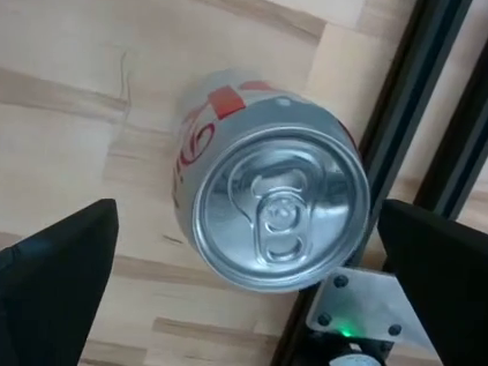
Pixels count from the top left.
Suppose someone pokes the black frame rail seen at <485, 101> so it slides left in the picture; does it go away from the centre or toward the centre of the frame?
toward the centre
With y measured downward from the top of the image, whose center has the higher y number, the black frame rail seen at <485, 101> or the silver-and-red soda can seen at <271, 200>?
the silver-and-red soda can
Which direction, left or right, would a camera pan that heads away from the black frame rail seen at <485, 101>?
left
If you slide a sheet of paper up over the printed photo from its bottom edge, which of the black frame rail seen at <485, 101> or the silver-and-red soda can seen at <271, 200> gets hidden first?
the silver-and-red soda can
